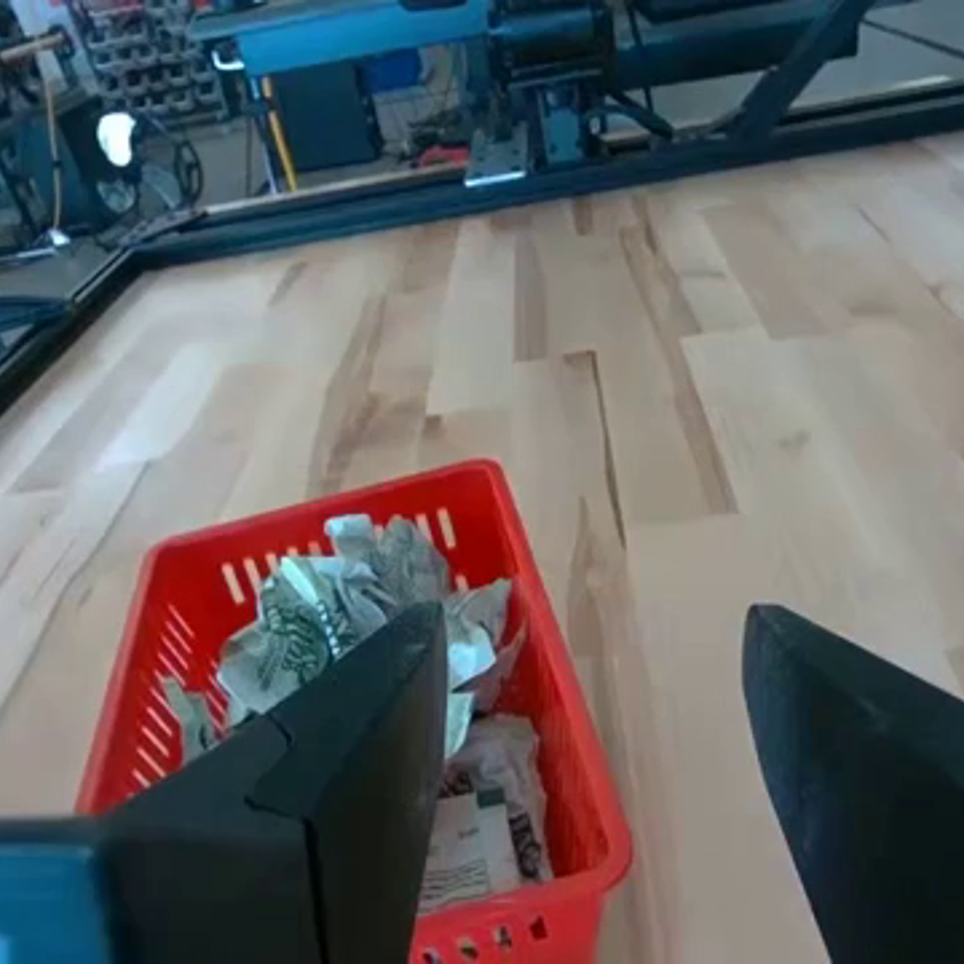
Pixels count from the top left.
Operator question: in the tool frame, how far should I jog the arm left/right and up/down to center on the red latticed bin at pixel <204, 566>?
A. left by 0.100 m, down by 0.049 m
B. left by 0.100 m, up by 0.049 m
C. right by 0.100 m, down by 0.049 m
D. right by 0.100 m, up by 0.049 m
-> A. left by 0.100 m, down by 0.049 m
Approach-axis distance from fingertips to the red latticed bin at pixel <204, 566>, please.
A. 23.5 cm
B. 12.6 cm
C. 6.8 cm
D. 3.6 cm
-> B. 12.6 cm
